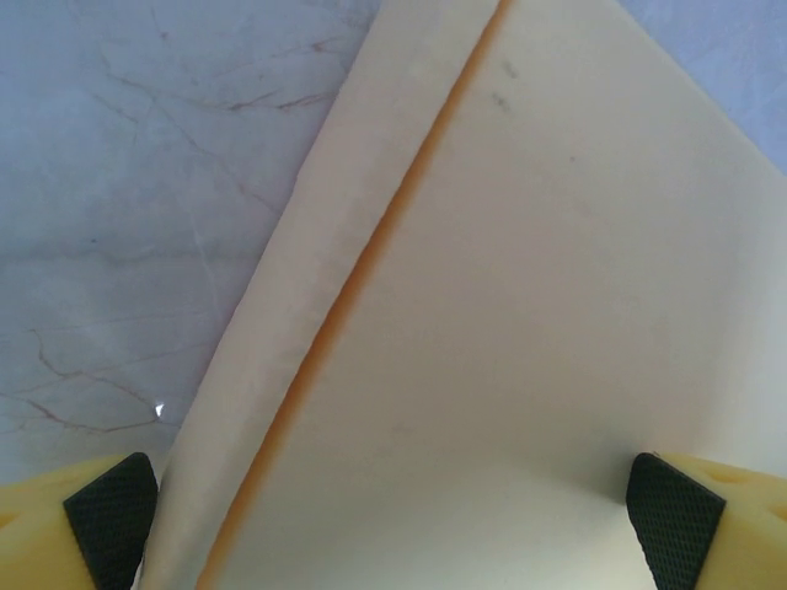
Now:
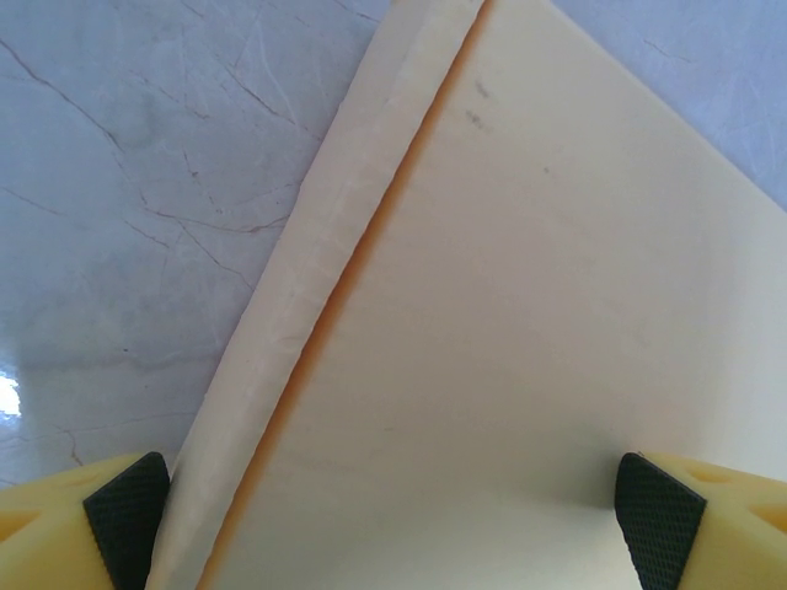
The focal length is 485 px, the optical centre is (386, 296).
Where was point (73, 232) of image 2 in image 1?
[24, 98]
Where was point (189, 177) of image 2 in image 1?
[159, 39]
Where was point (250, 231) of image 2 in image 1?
[230, 109]
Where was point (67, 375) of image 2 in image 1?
[28, 267]
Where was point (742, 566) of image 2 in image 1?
on the gripper
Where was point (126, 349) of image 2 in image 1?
[94, 240]
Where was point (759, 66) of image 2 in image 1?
out of view
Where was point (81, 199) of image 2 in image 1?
[31, 57]
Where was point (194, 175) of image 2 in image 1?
[164, 36]
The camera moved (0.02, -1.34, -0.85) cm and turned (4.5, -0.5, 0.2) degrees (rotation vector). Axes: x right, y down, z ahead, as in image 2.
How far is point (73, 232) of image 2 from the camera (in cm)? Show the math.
Same point in image 1: (24, 98)
Lens distortion: small
With the camera's turn undone = (24, 98) rotated by (-4.5, 0.5, -0.2) degrees = (40, 143)
Parallax in y = 143 - 232 = -89 px
Pixels from centre = 143 - 296 = -153 px
Depth = (focal length · move down - pixels from centre · move ahead) / parallax = (485 · (-1.34) - (-153) · (-0.85)) / (-89) = (-649.9 - 130.05) / (-89) = -779.95 / (-89) = 8.8 cm
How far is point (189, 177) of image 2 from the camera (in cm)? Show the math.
Same point in image 1: (159, 39)
Lens distortion: small
With the camera's turn undone = (159, 39) rotated by (-4.5, 0.5, -0.2) degrees = (172, 88)
Parallax in y = 88 - 177 = -89 px
Pixels from centre = 88 - 296 = -208 px
Depth = (focal length · move down - pixels from centre · move ahead) / parallax = (485 · (-1.34) - (-208) · (-0.85)) / (-89) = (-649.9 - 176.8) / (-89) = -826.7 / (-89) = 9.3 cm
